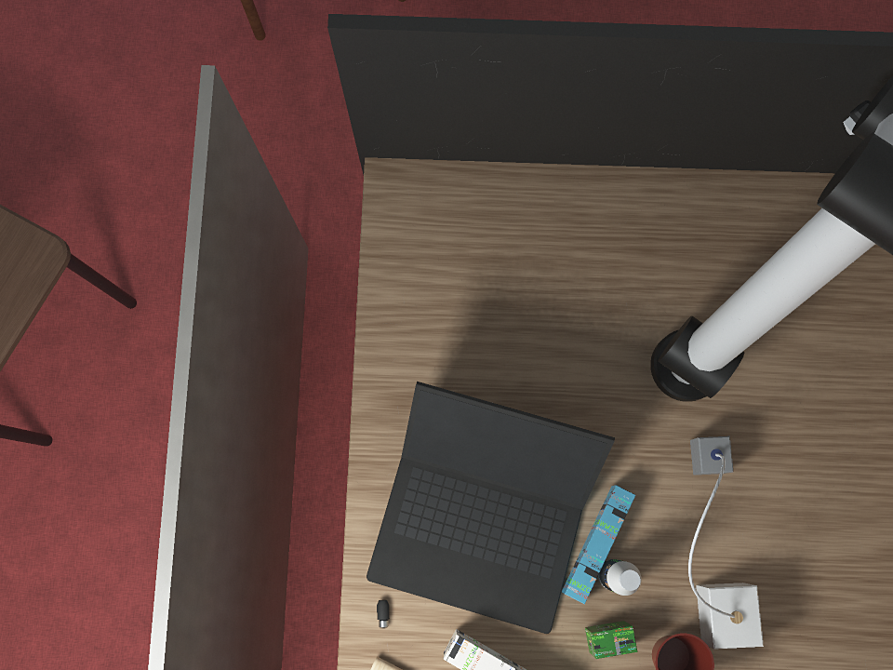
<question>What depth would a depth sensor at the camera report for point (x=499, y=474)?
Options: 1.6 m | 0.9 m</question>
<answer>1.6 m</answer>
<question>How far is the laptop at (x=486, y=507) from me, looking through this camera?
Options: 0.8 m | 0.4 m | 1.6 m</question>
<answer>1.6 m</answer>
<question>Guess how far the plug at (x=382, y=613) is from the lens.
Options: 1.6 m | 2.7 m</question>
<answer>1.6 m</answer>
<question>Checking: how far is the box at (x=598, y=543) from my camera right now?
Options: 1.6 m | 1.0 m | 2.5 m</question>
<answer>1.6 m</answer>
<question>Please report the distance between the lens and point (x=725, y=640).
Options: 1.5 m | 0.8 m | 0.2 m | 0.4 m</question>
<answer>1.5 m</answer>
<question>In terms of distance from the camera, by what margin does point (x=12, y=363) exceed point (x=689, y=353)?
Options: 0.8 m | 1.8 m</question>
<answer>0.8 m</answer>
